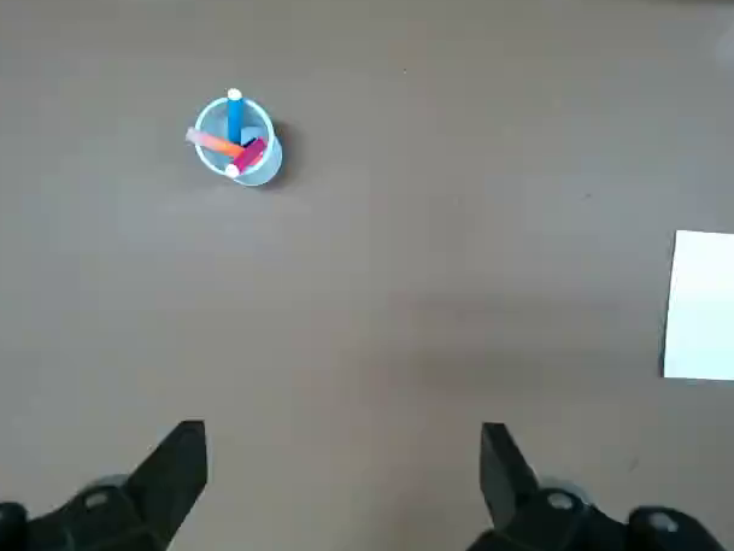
the marker cup seen at (271, 159) observed depth = 56.8 cm
pixel (113, 89) observed depth = 62.2 cm
pixel (241, 274) observed depth = 64.2 cm
